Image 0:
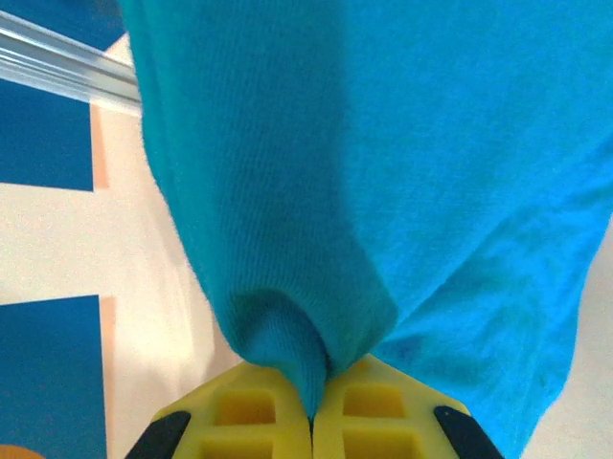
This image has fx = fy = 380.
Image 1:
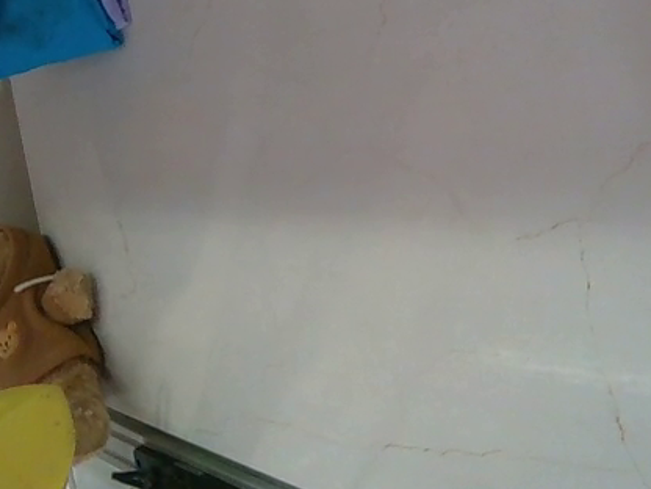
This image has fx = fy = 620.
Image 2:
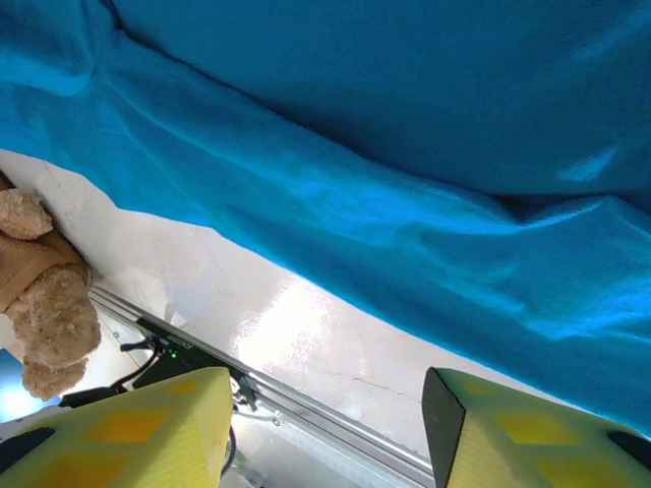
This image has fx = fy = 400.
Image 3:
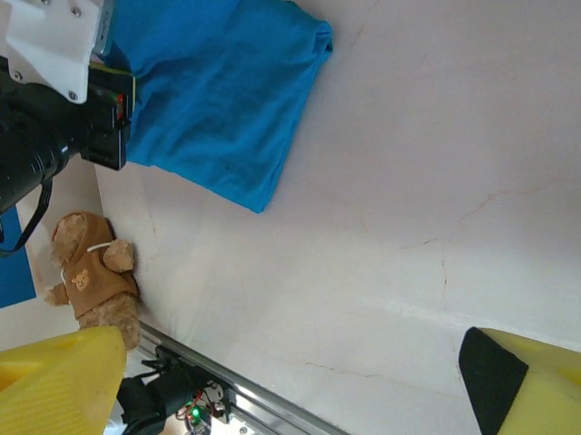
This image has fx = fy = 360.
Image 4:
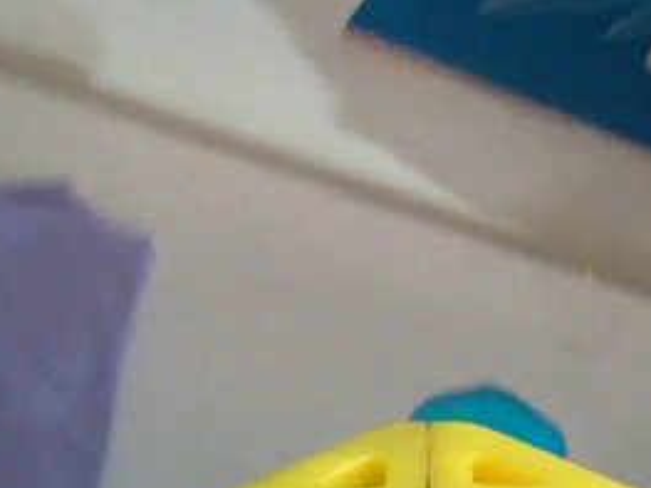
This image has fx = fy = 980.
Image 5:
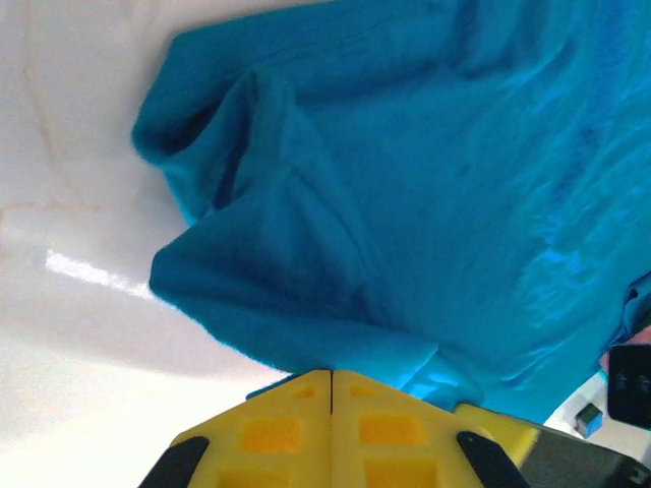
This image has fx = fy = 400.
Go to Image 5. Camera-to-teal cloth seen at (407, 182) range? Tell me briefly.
Somewhere near 8.6 inches.
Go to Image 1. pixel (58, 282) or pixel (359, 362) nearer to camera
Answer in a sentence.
The closer one is pixel (359, 362).
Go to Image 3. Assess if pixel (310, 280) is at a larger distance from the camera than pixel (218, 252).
nope
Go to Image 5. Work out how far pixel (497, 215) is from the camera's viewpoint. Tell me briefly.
Close to 10.5 inches.
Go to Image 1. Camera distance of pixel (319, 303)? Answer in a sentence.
The depth is 17.7 inches.
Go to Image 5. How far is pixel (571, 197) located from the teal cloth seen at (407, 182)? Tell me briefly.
About 6.4 inches apart.
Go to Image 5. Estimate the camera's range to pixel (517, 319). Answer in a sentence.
It's about 14.0 inches away.
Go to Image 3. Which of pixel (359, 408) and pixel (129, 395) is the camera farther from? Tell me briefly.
pixel (129, 395)
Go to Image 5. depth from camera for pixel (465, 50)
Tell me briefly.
Looks like 7.5 inches.
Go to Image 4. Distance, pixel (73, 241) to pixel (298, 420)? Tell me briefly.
approx 6.5 inches
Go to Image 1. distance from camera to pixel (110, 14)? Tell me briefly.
Close to 20.5 inches.
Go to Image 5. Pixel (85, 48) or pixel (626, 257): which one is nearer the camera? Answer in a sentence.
Pixel (85, 48) is closer to the camera.
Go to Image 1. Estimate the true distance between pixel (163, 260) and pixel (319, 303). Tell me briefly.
Best guess: 7.8 inches.
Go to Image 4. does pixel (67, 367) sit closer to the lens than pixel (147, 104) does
yep
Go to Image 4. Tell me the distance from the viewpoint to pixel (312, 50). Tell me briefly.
Close to 23.5 inches.
